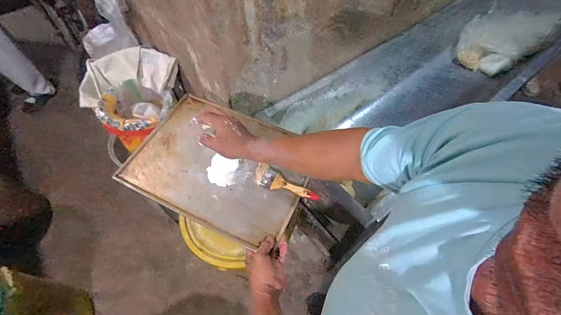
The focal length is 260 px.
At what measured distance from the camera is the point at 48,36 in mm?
2029

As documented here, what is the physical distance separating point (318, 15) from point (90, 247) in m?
1.67

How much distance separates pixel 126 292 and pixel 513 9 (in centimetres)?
258.2

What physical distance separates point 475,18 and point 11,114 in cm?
322.5

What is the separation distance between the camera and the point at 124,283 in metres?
1.40

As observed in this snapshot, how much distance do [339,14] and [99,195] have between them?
1880 millimetres

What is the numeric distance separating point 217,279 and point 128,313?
1.588ft

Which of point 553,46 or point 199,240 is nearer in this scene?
point 199,240

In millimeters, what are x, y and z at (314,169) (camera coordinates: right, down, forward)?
(66, 22, 493)

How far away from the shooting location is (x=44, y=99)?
2.13 meters

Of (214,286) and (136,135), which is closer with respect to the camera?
(136,135)

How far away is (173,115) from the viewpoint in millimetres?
767

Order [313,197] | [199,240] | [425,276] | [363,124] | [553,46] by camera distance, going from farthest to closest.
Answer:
[553,46], [363,124], [199,240], [313,197], [425,276]

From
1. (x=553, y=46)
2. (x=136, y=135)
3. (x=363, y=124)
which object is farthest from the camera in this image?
(x=553, y=46)

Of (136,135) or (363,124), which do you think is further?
(363,124)

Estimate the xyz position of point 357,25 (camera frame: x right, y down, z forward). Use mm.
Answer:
(315, -540, 1046)

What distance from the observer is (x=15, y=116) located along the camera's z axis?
201.6 cm

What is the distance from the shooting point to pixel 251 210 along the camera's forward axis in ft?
2.05

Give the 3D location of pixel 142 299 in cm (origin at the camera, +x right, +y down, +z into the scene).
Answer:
(-73.8, 75.9, 136.9)

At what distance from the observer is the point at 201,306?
1340 millimetres

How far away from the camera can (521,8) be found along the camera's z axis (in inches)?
54.02

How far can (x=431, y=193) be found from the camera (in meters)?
0.27

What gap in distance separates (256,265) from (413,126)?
38.3 cm
